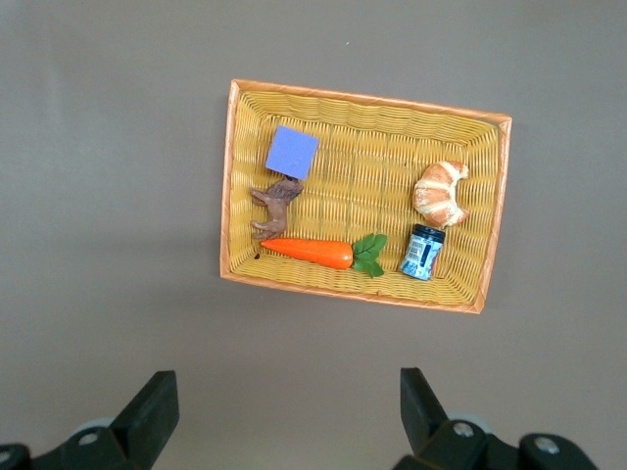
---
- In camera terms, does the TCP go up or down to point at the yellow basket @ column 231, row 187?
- up
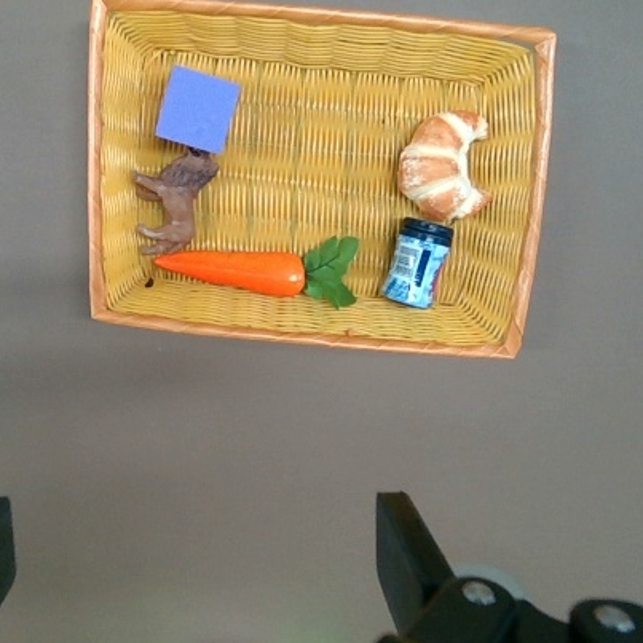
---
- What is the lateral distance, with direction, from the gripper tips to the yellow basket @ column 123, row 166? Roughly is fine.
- 0.09 m left
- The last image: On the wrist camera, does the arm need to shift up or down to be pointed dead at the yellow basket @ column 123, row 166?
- up
